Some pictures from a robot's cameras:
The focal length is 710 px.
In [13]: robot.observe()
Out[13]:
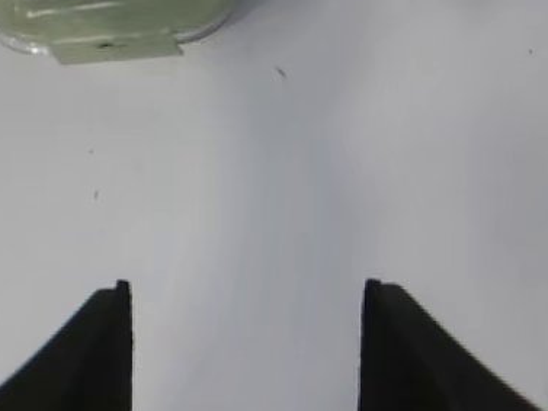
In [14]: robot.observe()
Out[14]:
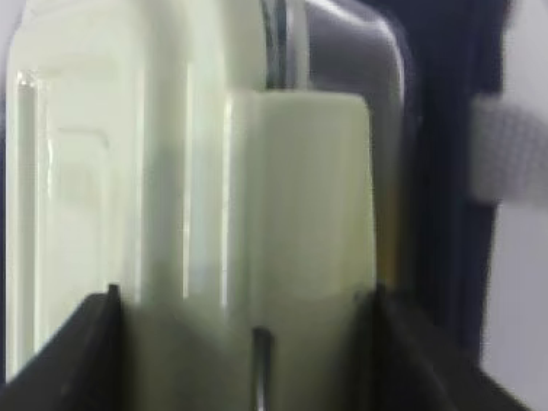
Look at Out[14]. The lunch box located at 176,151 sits 101 mm from the camera.
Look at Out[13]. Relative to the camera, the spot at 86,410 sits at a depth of 90 mm.
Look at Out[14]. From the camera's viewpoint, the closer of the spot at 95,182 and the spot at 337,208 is the spot at 337,208.
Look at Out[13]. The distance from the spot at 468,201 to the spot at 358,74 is 69 mm.
